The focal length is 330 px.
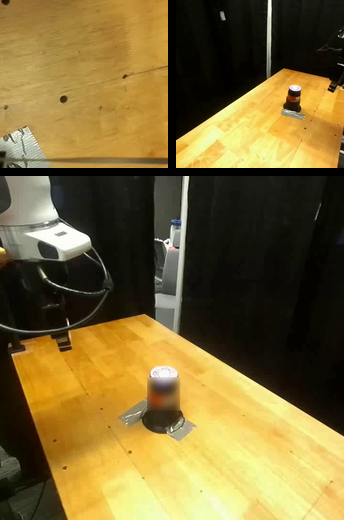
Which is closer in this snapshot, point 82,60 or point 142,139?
point 82,60

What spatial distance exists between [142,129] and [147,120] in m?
0.01

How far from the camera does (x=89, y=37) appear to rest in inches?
15.15

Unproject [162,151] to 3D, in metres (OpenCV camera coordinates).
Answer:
(0.106, 0.092, 0.466)

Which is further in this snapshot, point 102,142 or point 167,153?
point 167,153

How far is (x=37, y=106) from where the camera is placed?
0.40m

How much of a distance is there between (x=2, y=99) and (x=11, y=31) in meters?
0.08

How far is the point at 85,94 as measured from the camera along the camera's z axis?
407 mm

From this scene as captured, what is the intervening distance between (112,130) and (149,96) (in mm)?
62

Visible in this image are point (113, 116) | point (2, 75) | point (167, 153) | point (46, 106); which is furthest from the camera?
point (167, 153)

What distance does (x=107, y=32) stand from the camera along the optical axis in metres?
0.39

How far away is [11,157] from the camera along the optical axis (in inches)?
16.09

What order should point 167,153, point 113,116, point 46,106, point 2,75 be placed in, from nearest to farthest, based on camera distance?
point 2,75 < point 46,106 < point 113,116 < point 167,153

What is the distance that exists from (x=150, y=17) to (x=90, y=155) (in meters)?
0.18

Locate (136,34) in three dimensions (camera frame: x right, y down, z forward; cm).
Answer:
(5.8, -5.5, 39.8)

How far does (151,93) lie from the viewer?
0.43 m

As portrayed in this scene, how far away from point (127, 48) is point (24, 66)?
0.12m

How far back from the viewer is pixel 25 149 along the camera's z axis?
16.16 inches

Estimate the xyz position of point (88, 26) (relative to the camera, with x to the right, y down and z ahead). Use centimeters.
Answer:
(0.3, -6.2, 38.0)

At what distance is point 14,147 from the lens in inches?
15.96

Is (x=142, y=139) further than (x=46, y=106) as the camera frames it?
Yes

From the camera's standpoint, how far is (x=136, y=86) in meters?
0.42
